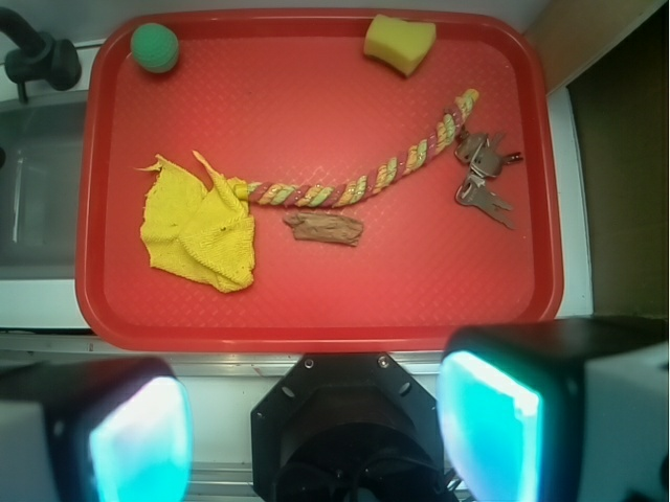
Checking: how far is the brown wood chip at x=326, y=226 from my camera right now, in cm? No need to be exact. 29cm from the camera.
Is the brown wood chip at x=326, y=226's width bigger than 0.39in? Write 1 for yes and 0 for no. 1
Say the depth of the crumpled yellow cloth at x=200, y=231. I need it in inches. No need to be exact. Close to 11in.
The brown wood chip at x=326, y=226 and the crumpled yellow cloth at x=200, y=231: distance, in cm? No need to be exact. ~10cm
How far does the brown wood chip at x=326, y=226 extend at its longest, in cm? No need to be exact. 7cm, roughly.
